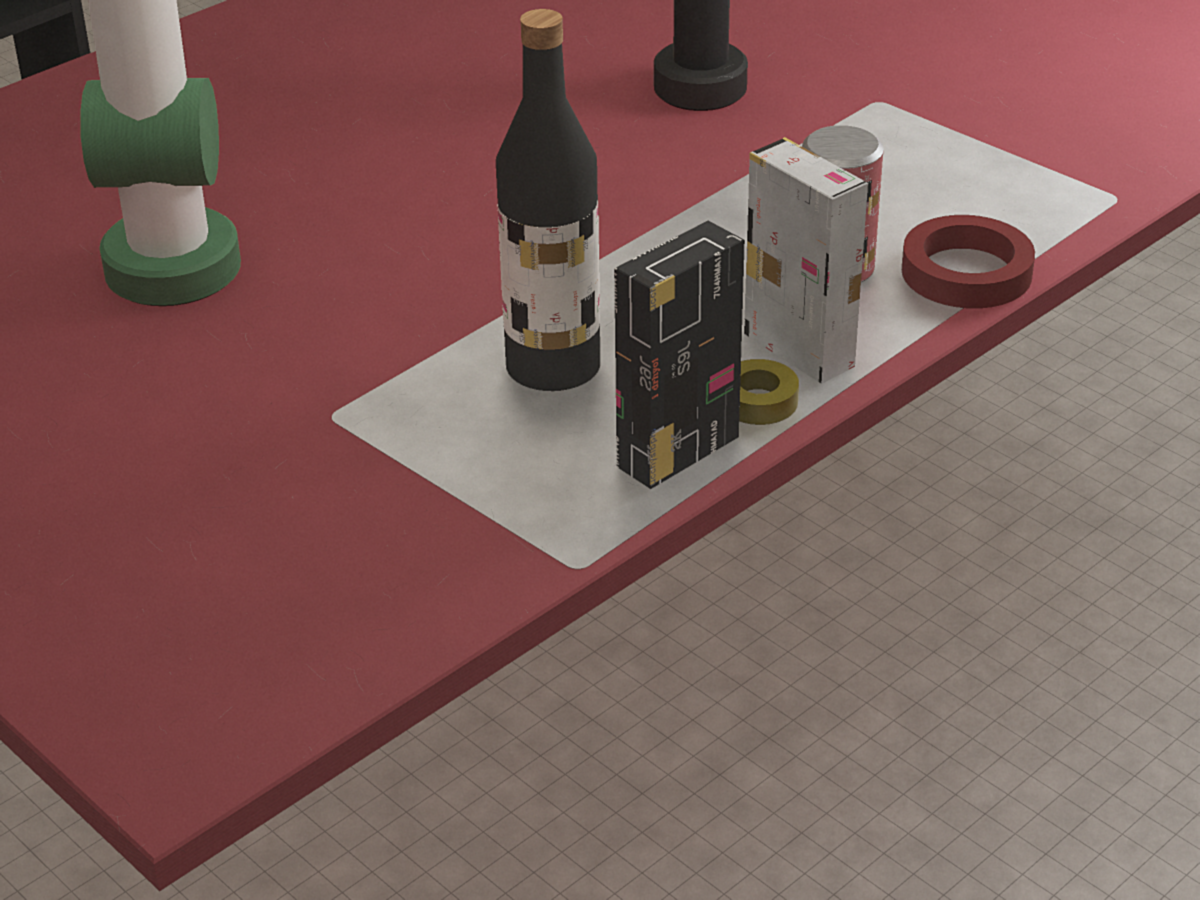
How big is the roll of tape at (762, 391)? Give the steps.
True size ≈ 4.4 cm
Edge pixels: (740, 391), (798, 393)
Apparent size = sqrt((798 - 740)^2 + (393 - 391)^2) = 58 px
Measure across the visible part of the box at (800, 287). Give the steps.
True size ≈ 17.5 cm
Edge pixels: (795, 366), (810, 152)
Apparent size = sqrt((810 - 795)^2 + (366 - 152)^2) = 215 px
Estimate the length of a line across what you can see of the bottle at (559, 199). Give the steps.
True size ≈ 7.5 cm
Edge pixels: (497, 202), (597, 198)
Apparent size = sqrt((597 - 497)^2 + (202 - 198)^2) = 100 px
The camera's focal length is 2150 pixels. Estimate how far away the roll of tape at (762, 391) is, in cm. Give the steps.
Depth = focal length * true size / apparent size = 2150 * 4.4 / 58 = 163.1 cm
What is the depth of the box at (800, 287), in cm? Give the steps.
Depth = focal length * true size / apparent size = 2150 * 17.5 / 215 = 175.0 cm
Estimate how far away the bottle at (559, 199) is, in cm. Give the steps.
Depth = focal length * true size / apparent size = 2150 * 7.5 / 100 = 161.2 cm
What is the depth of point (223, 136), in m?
2.024
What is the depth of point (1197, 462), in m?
3.068
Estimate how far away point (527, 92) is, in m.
1.560
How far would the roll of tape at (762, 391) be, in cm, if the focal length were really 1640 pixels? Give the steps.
Depth = focal length * true size / apparent size = 1640 * 4.4 / 58 = 124.4 cm
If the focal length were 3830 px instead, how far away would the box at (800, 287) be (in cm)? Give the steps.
Depth = focal length * true size / apparent size = 3830 * 17.5 / 215 = 311.7 cm
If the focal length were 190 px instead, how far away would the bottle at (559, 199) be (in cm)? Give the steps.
Depth = focal length * true size / apparent size = 190 * 7.5 / 100 = 14.2 cm
